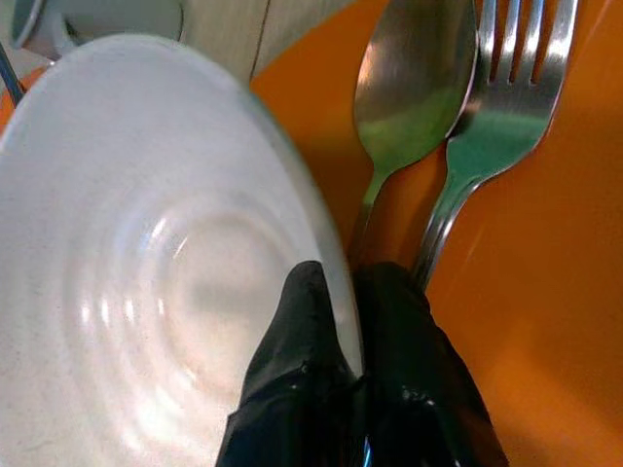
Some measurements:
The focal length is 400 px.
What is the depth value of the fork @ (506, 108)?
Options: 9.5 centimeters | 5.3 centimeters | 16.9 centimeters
9.5 centimeters

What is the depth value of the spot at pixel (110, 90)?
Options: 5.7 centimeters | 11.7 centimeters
11.7 centimeters

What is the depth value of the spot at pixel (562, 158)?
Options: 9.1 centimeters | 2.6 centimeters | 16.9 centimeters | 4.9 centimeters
9.1 centimeters

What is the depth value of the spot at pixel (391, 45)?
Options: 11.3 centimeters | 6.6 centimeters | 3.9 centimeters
11.3 centimeters

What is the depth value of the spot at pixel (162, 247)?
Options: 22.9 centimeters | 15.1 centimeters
15.1 centimeters

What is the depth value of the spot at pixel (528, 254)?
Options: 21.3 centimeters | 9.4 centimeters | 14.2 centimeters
9.4 centimeters

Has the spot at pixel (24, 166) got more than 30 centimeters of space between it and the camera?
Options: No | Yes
No

